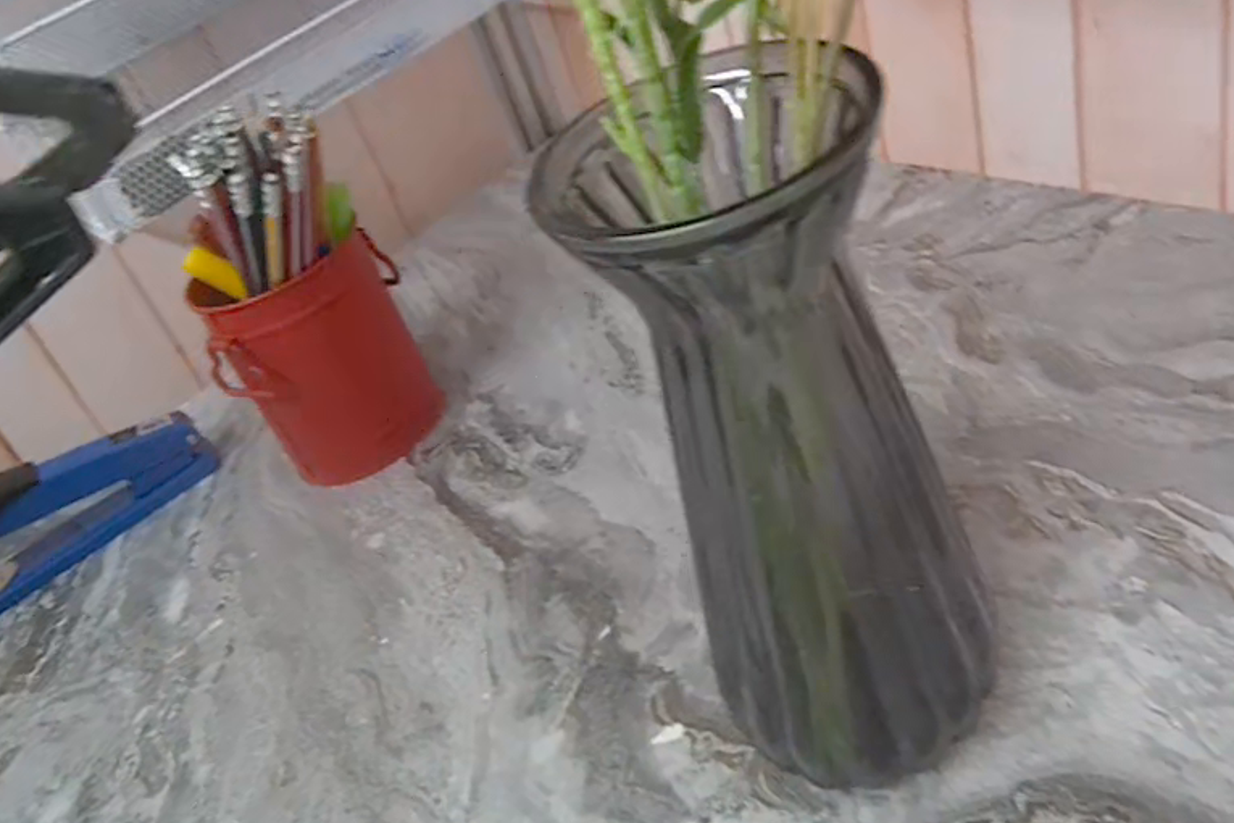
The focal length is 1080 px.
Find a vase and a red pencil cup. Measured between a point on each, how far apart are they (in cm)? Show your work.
Vase: at (849, 620), depth ≈ 33.7 cm
Red pencil cup: at (312, 352), depth ≈ 56.9 cm
Difference in the image plane ≈ 26.8 cm
Depth difference = 56.9 - 33.7 = 23.2 cm
Straight-line distance = √(difference in the image plane² + depth difference²) = √(26.8² + 23.2²) = 35.4 cm
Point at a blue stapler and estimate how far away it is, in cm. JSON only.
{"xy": [118, 480], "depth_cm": 63.5}
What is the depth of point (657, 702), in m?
0.430
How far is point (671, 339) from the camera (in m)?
0.305
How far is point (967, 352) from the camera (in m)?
0.537
